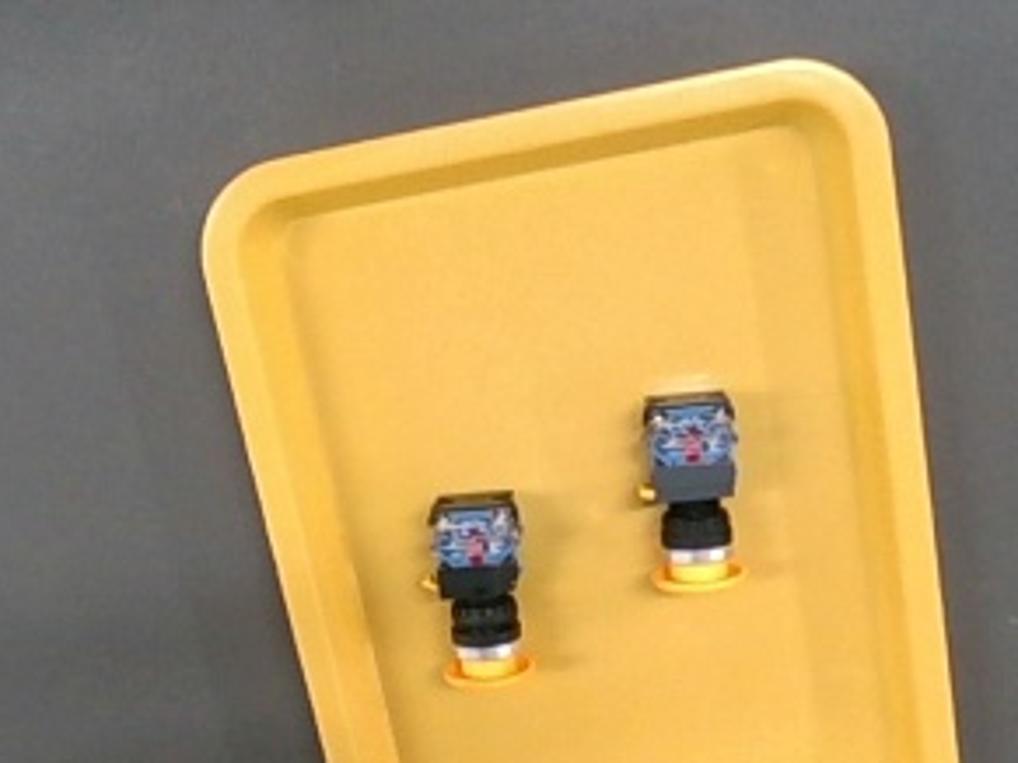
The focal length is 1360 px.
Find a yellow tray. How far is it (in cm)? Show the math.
Position in the image: (453, 306)
Edge pixels: (276, 544), (923, 446)
Apparent size = sqrt((923 - 276)^2 + (544 - 446)^2) = 654 px
Actual size: about 26.7 cm
Distance from the camera = focal length * actual size / apparent size = 1360 * 26.7 / 654 = 55.5 cm
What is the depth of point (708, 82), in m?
0.513
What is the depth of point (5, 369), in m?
0.575
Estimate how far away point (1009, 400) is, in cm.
56.0
